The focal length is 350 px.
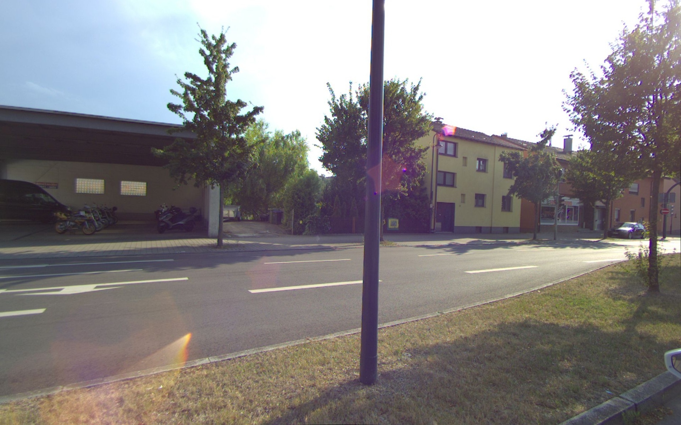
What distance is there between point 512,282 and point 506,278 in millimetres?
688

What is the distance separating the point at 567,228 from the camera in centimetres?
3540

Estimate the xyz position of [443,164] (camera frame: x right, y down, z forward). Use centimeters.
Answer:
(747, -358, 2596)

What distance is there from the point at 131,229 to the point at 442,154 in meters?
20.6

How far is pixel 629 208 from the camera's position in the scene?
41.9 meters

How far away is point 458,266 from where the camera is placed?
10.00 meters

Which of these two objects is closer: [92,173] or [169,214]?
[169,214]

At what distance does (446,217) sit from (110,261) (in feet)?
73.6

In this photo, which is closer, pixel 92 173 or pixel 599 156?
pixel 599 156

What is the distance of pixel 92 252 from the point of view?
441 inches

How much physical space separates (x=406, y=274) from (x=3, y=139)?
77.3 feet

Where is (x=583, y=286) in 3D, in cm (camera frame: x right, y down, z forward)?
(468, 133, 679)

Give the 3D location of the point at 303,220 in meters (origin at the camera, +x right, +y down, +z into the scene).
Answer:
(-2.66, 0.32, 23.33)

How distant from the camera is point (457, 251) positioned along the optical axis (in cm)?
1395

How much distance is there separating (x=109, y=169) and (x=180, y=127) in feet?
75.2

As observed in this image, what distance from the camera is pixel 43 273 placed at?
769 centimetres

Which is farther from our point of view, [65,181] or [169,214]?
[65,181]

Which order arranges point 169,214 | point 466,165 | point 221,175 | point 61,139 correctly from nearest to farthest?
1. point 221,175
2. point 169,214
3. point 61,139
4. point 466,165

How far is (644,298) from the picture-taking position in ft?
19.4

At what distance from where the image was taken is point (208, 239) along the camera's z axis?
50.8 ft

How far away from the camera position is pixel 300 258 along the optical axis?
11120mm

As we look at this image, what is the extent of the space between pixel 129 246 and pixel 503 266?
500 inches

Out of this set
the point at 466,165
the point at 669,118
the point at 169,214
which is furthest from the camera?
the point at 466,165
